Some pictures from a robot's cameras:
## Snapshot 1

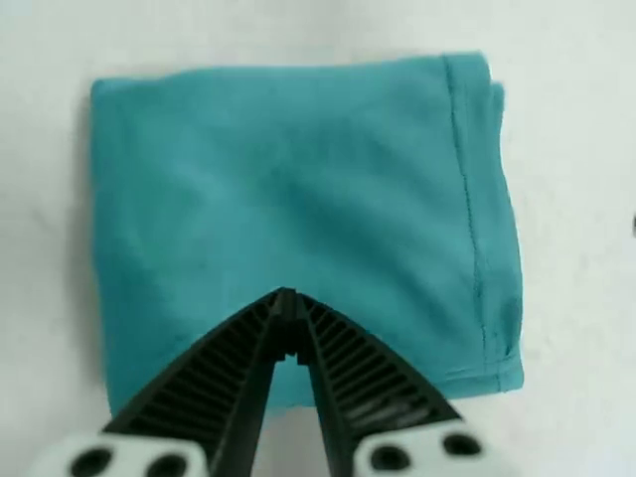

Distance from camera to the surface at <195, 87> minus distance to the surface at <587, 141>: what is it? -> Something like -4.9cm.
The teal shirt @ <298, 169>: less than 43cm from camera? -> yes
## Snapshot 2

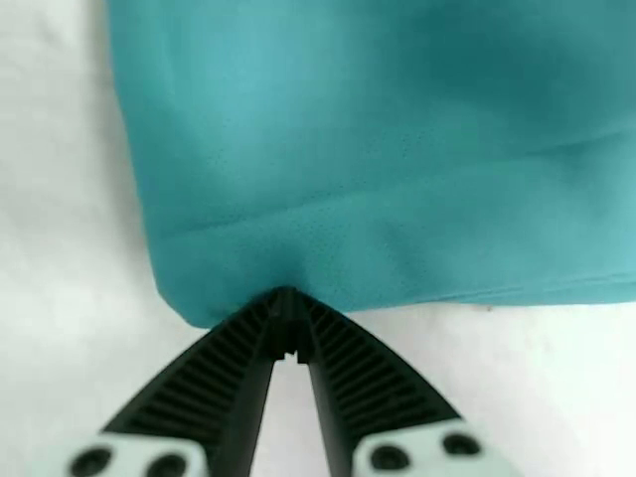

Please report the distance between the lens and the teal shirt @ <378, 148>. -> Close to 14.1cm.
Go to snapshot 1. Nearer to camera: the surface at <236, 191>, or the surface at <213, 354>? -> Pretty sure it's the surface at <213, 354>.
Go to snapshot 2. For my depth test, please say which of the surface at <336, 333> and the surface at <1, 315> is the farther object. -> the surface at <1, 315>
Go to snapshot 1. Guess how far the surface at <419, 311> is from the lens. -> The depth is 19.6cm.
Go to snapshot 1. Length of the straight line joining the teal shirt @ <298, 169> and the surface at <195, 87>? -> It's about 5.4cm.
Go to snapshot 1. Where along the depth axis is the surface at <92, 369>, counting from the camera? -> About 17.3cm from the camera.
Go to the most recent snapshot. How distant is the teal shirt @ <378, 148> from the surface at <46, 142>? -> That's roughly 10.1cm.
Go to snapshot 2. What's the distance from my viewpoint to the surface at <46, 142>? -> Depth: 13.5cm.
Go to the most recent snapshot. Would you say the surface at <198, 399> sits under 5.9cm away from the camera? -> no
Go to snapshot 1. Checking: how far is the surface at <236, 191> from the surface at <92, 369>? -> roughly 8.9cm
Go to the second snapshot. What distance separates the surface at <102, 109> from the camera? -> 13.5cm or so.
